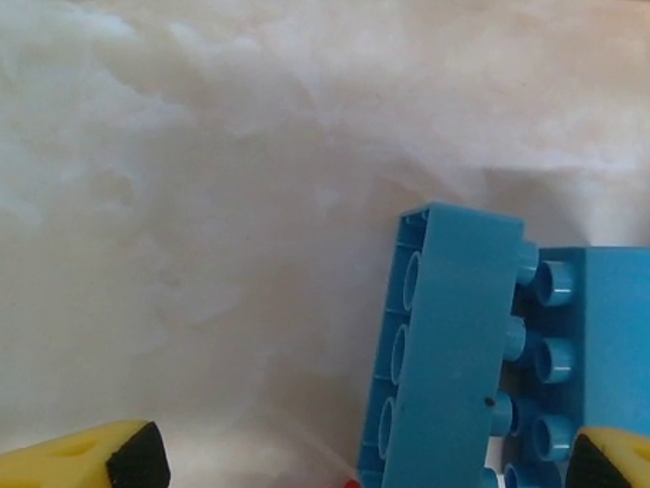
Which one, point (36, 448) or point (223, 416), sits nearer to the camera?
point (36, 448)

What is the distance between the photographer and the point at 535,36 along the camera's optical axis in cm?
14.0

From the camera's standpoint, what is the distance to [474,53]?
13.9 cm

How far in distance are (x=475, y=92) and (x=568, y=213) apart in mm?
39

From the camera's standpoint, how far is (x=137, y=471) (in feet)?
0.281

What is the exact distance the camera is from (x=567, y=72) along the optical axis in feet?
0.460

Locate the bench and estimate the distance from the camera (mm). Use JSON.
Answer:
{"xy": [126, 112], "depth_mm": 134}

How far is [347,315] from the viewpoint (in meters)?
0.136

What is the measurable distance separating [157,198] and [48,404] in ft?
0.174

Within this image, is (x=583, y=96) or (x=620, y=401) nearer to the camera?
(x=620, y=401)

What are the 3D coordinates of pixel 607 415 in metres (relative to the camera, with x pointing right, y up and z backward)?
(0.056, -0.034, -0.107)

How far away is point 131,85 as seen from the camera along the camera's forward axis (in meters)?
0.134

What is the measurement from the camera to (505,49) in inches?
5.49

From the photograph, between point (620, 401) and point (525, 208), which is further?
point (525, 208)

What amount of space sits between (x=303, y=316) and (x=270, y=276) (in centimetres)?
1.2

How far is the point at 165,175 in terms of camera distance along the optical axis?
0.441 ft

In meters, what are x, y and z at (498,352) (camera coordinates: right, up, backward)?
(0.034, -0.021, -0.107)
